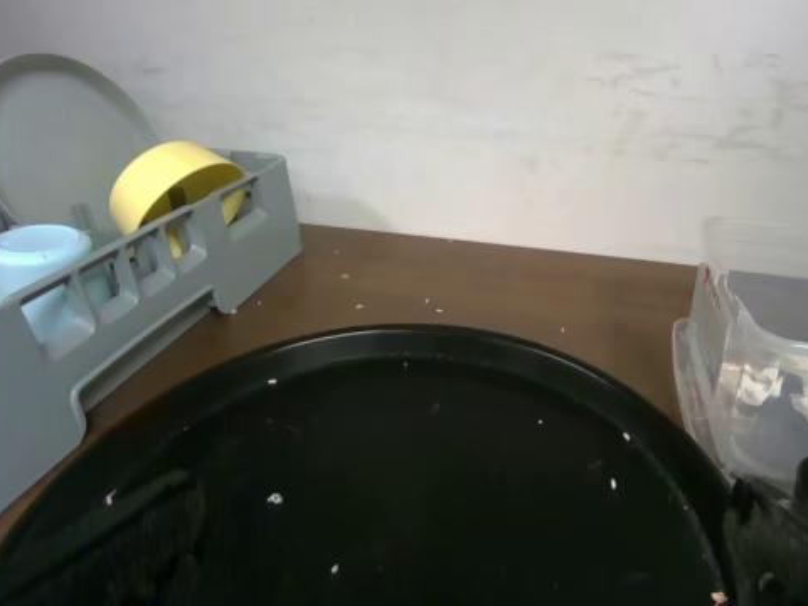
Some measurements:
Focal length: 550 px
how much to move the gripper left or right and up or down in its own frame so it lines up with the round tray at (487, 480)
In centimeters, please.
1.4 cm right / 15.7 cm down

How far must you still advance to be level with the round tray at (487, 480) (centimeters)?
Roughly 17.5 cm

